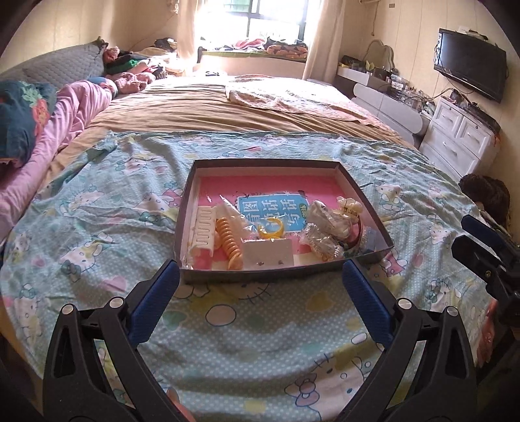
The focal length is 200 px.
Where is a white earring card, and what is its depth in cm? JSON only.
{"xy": [268, 254], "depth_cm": 24.1}
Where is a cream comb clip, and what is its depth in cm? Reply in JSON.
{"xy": [204, 231], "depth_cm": 24.1}
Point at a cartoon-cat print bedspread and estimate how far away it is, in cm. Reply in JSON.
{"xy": [97, 208], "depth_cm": 29.6}
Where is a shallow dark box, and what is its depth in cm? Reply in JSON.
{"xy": [266, 163], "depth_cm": 38.6}
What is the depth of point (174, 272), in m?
0.10
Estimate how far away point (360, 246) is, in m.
0.26
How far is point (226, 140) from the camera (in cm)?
51.5
